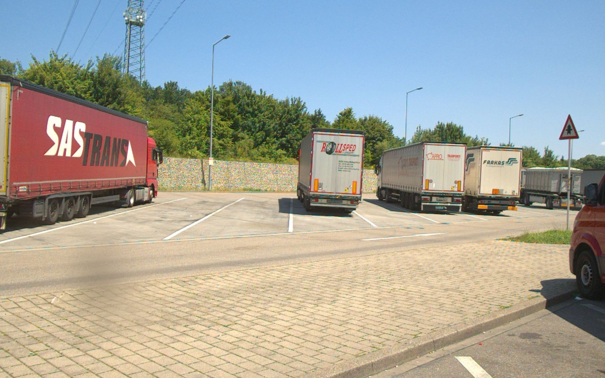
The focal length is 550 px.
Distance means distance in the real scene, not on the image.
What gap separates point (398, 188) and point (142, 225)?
934 inches

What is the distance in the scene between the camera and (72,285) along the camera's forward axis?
809cm

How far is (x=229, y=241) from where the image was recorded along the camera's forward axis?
15.1 metres

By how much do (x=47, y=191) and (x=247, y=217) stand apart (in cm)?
853

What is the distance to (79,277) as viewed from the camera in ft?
28.7

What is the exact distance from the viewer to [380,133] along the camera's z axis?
7128 cm

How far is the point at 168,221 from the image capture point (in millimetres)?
20426

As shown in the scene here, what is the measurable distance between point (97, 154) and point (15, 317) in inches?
640

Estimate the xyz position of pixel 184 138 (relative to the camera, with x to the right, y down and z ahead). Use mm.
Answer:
(-10639, -4297, 49665)

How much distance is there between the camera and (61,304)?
629cm

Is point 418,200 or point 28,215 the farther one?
point 418,200

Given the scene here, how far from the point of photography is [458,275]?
29.6 feet

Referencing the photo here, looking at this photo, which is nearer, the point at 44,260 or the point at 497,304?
the point at 497,304

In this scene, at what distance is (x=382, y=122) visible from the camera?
73.4 metres

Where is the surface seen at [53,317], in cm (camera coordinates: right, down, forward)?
(-257, 126, 572)

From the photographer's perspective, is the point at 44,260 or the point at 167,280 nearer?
the point at 167,280

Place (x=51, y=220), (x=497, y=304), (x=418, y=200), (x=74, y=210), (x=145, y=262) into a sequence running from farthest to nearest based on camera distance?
1. (x=418, y=200)
2. (x=74, y=210)
3. (x=51, y=220)
4. (x=145, y=262)
5. (x=497, y=304)

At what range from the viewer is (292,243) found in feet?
48.6

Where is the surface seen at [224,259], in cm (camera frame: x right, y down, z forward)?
(-155, 135, 1108)

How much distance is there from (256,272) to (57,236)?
862cm

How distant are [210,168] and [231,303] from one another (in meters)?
41.9

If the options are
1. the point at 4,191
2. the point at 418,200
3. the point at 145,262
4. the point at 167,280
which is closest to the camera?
the point at 167,280

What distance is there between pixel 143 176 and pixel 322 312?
22733 mm
